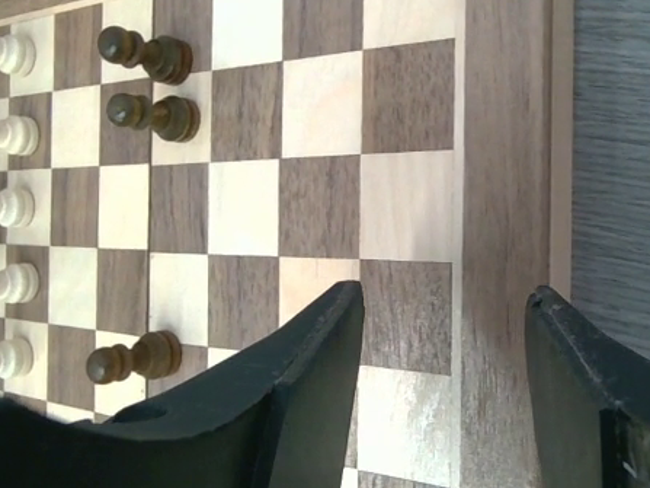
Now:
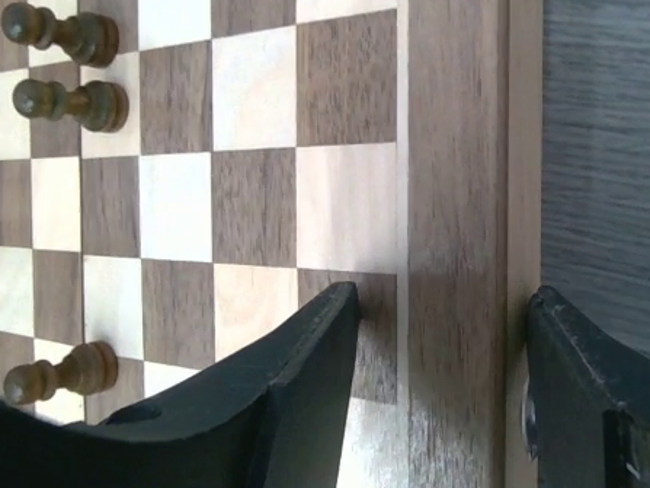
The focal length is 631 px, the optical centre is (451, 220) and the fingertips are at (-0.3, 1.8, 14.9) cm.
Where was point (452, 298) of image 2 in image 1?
[502, 281]
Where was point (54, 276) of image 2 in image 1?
[119, 272]
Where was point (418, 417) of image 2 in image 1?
[469, 385]
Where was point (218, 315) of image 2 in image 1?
[283, 303]
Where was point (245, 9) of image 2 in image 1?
[315, 36]
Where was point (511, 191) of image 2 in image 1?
[552, 191]
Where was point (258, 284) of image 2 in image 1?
[322, 275]
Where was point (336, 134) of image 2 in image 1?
[398, 143]
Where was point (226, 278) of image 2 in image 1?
[291, 270]
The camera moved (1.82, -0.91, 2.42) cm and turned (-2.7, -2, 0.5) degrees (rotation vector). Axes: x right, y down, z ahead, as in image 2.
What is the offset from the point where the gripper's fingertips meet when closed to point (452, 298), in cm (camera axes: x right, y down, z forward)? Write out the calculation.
Same point in image 1: (502, 281)
Lens distortion: small
Without the rotation = (502, 281) rotated by (2.7, 2, -0.5) degrees = (524, 251)
Shift in x = 524 - 452 = 72 px
Pixels from centre = 524 - 451 = 73 px
Depth = (focal length * move right - pixels from centre * move ahead) / shift = (631 * 1.82 - 73 * 2.42) / 72 = (1148.42 - 176.66) / 72 = 971.76 / 72 = 13.5 cm
Right of the camera = (x - centre x) * depth / focal length = (452 - 451) * 13.5 / 631 = 0.0 cm
Down from the camera = (y - centre y) * depth / focal length = (298 - 220) * 13.5 / 631 = 1.7 cm
Offset = (right, down, depth) - fingertips = (0.0, 1.7, 13.5) - (-0.3, 1.8, 14.9) = (0.3, -0.1, -1.4) cm
Between the fingers? maybe
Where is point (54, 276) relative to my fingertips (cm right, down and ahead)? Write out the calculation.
Same point in image 1: (119, 272)
Lens distortion: small
Without the rotation = (119, 272) rotated by (2.7, 2, -0.5) degrees = (148, 244)
Shift in x = 148 - 54 = 94 px
Pixels from centre = 148 - 451 = -303 px
Depth = (focal length * move right - pixels from centre * move ahead) / shift = (631 * 1.82 - (-303) * 2.42) / 94 = (1148.42 - (-733.26)) / 94 = 1881.68 / 94 = 20.0 cm
Right of the camera = (x - centre x) * depth / focal length = (54 - 451) * 20.0 / 631 = -12.6 cm
Down from the camera = (y - centre y) * depth / focal length = (276 - 220) * 20.0 / 631 = 1.8 cm
Offset = (right, down, depth) - fingertips = (-12.6, 1.8, 20.0) - (-0.3, 1.8, 14.9) = (-12.3, 0.0, 5.1) cm
Between the fingers? no
